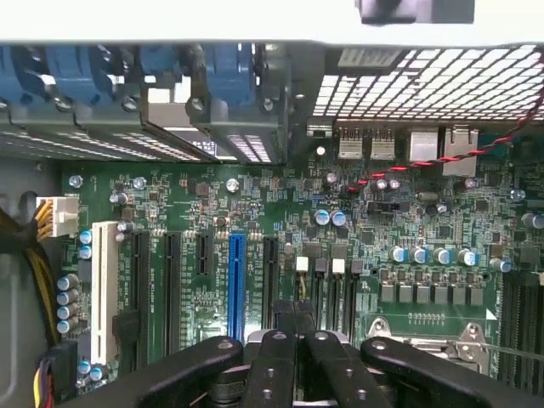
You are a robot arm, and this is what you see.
The camera depth at the spot at column 95, row 166 is 21 cm.
Measured point to point, the spot at column 14, row 149 and the spot at column 165, row 219 are 9 cm apart.
The straight-line distance between the spot at column 112, row 138 and the spot at column 95, row 166 is 10 cm.
The spot at column 314, row 281 lies at a distance from the spot at column 240, row 102 of about 14 cm.
As for the spot at column 240, row 102 and the spot at column 165, row 219, the farther away is the spot at column 165, row 219.
From the camera's viewpoint, the closer of the spot at column 112, row 138 and the spot at column 314, row 281 is the spot at column 112, row 138.
Between the spot at column 14, row 149 and the spot at column 65, row 301, the one lying at greater depth is the spot at column 65, row 301.
